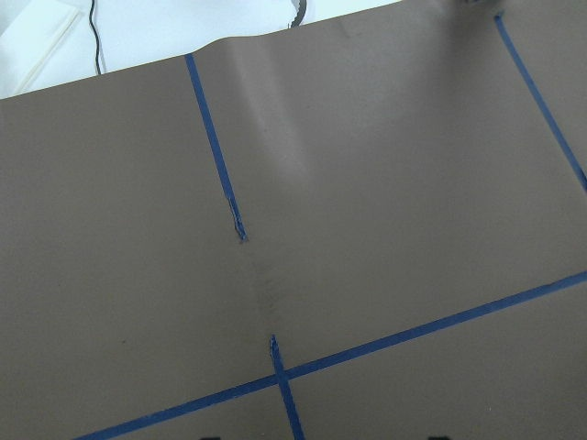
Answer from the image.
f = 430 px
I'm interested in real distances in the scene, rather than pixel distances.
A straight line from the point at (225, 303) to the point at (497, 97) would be 16.1 inches long.
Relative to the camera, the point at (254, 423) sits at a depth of 16.5 inches.
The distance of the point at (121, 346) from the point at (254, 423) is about 6.2 inches.
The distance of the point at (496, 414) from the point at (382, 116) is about 13.6 inches.
